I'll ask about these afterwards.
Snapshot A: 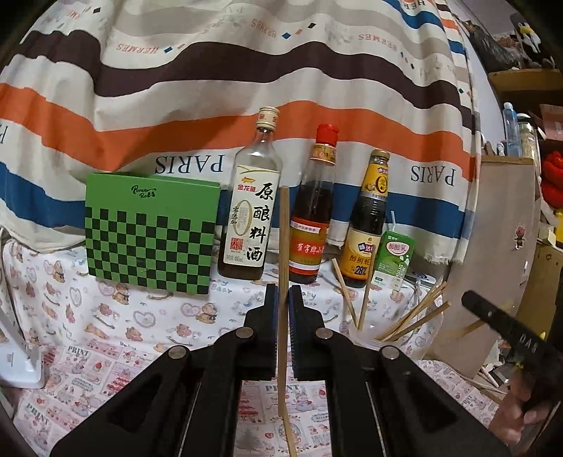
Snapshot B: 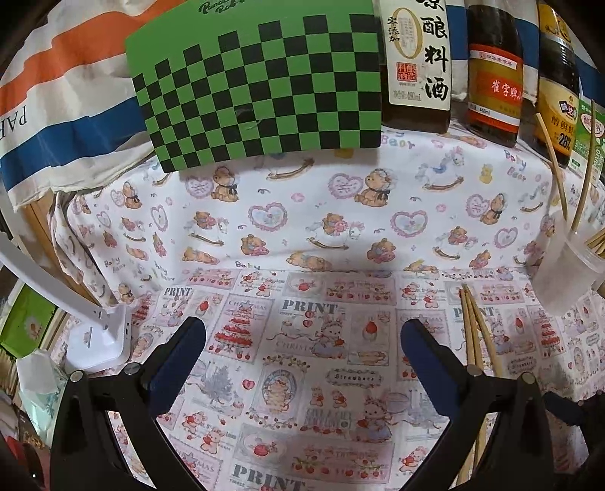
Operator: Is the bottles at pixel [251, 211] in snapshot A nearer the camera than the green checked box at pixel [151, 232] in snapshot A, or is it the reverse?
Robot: the green checked box
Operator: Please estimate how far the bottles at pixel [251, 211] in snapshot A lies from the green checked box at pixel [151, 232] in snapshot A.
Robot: 0.135m
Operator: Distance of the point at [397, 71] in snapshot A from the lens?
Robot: 0.293m
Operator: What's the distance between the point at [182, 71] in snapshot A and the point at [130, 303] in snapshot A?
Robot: 0.337m
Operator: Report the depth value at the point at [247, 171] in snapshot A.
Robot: 0.279m
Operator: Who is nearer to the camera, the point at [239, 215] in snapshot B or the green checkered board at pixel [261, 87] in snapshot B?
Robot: the green checkered board at pixel [261, 87] in snapshot B
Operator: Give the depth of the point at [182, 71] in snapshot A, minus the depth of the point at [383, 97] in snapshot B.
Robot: 0.056m
